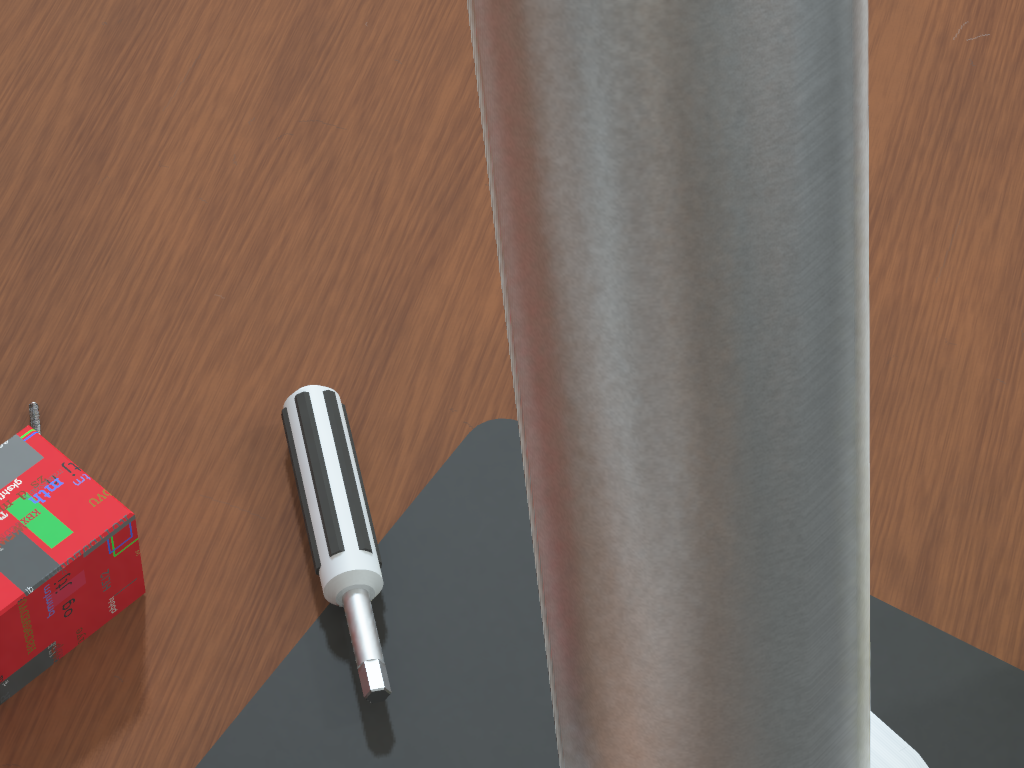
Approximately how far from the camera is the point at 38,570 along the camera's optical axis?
30.28 inches

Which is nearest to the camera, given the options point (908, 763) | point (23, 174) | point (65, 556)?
point (908, 763)

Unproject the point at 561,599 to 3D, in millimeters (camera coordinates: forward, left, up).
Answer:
(524, -9, -40)

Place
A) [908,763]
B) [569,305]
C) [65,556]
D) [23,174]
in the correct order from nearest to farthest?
[569,305], [908,763], [65,556], [23,174]

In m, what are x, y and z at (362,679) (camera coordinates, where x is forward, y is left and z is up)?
(0.782, 0.041, -0.082)

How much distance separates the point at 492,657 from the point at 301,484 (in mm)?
77

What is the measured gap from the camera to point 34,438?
2.619ft

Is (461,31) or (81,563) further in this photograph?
(461,31)

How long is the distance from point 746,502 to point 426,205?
17.24 inches

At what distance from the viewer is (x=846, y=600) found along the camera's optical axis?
52.3cm

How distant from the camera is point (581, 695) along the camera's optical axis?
1.767ft

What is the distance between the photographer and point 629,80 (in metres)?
0.424

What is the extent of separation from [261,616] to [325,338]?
0.348ft

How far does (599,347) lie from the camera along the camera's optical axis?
1.529ft

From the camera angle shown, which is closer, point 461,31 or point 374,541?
point 374,541

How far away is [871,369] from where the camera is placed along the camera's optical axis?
2.860ft

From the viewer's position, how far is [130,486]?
2.746 feet

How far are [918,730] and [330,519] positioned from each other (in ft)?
0.579

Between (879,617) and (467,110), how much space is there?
237 mm

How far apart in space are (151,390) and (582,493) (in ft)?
1.271

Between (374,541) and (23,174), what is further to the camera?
(23,174)

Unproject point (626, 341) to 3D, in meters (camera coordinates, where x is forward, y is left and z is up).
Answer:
(0.462, -0.019, 0.007)

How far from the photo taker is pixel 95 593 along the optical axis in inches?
31.14
